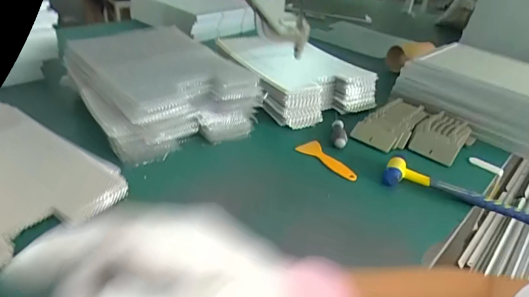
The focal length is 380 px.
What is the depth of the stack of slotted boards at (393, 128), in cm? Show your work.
Endpoints: (401, 99), (369, 145)
Real size: about 11.9 cm
Size in the image = sqrt((401 - 369)^2 + (145 - 99)^2) = 56 px
Distance from the camera = focal length * real size / size in the image = 380 * 11.9 / 56 = 80.8 cm
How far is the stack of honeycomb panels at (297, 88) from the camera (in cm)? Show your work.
Endpoints: (228, 55), (376, 74)
Real size: about 35.3 cm
Size in the image = sqrt((376 - 228)^2 + (74 - 55)^2) = 149 px
Distance from the camera = focal length * real size / size in the image = 380 * 35.3 / 149 = 90.0 cm
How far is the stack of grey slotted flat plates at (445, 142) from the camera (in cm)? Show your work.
Endpoints: (421, 121), (472, 144)
Real size: about 11.4 cm
Size in the image = sqrt((472 - 421)^2 + (144 - 121)^2) = 56 px
Distance from the camera = focal length * real size / size in the image = 380 * 11.4 / 56 = 77.4 cm
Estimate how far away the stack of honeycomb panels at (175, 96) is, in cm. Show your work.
Endpoints: (80, 95), (263, 96)
Real size: about 36.4 cm
Size in the image = sqrt((263 - 80)^2 + (96 - 95)^2) = 183 px
Distance from the camera = focal length * real size / size in the image = 380 * 36.4 / 183 = 75.6 cm
